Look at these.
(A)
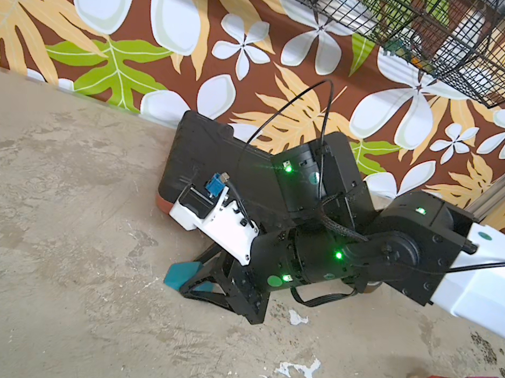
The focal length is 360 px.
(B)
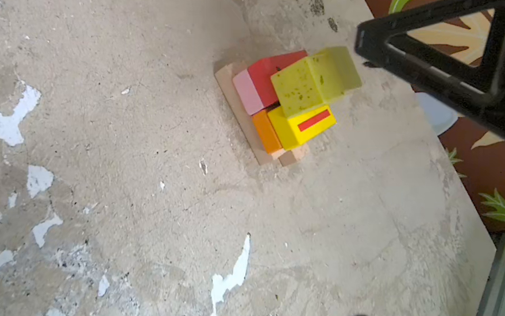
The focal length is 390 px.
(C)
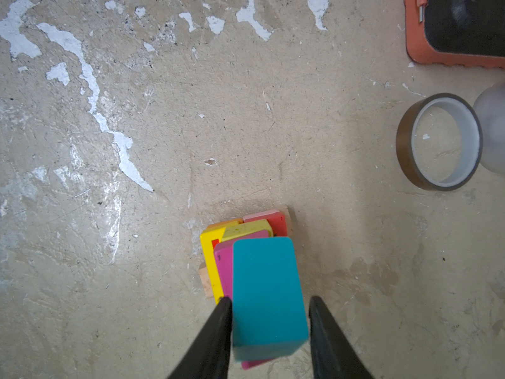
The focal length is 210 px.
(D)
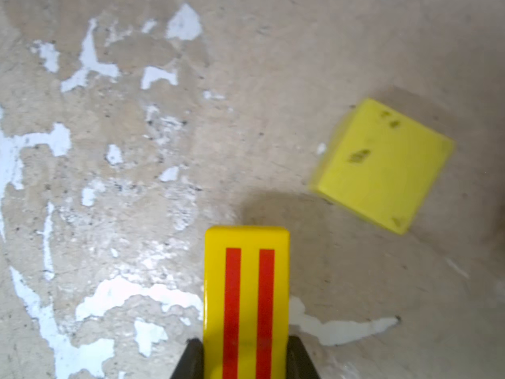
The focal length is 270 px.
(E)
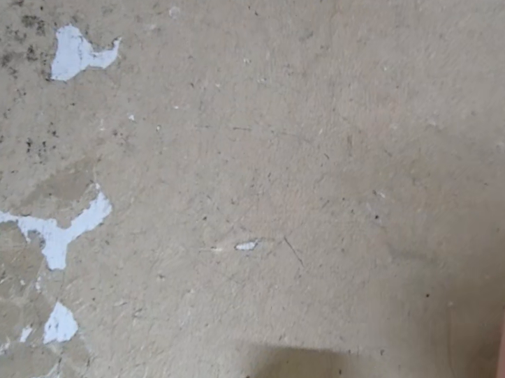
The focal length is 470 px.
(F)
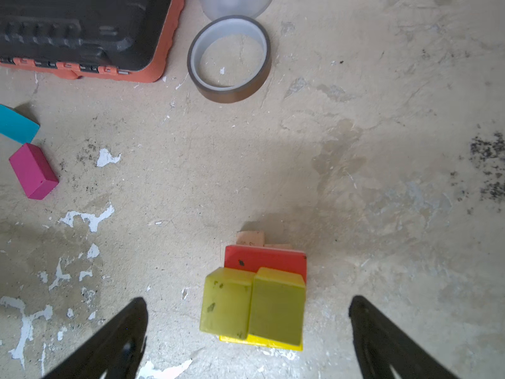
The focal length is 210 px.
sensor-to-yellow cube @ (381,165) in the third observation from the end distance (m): 0.084
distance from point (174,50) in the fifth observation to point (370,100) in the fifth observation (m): 0.076
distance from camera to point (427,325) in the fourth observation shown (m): 0.112
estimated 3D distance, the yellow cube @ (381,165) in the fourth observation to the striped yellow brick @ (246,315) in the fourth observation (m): 0.060
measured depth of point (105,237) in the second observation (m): 0.194
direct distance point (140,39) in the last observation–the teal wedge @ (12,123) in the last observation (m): 0.198
